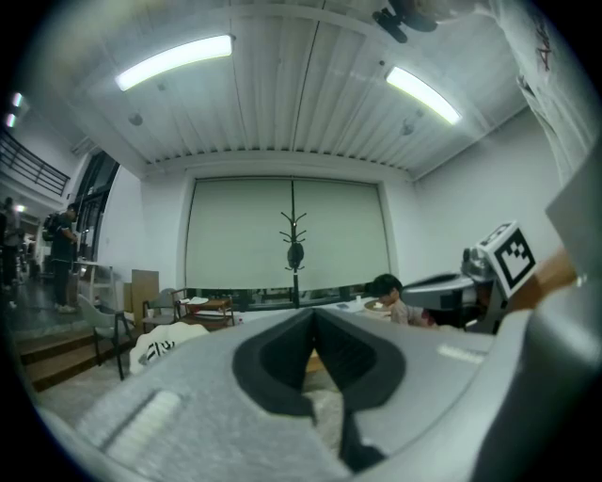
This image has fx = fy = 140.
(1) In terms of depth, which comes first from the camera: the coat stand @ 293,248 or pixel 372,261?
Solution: The coat stand @ 293,248.
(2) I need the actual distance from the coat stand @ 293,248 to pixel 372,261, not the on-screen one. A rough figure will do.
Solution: 5 feet.
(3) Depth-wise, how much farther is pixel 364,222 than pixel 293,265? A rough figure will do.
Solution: 3 feet.
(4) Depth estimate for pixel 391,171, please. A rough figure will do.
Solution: 8 feet.
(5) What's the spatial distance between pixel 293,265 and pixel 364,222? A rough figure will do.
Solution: 5 feet.
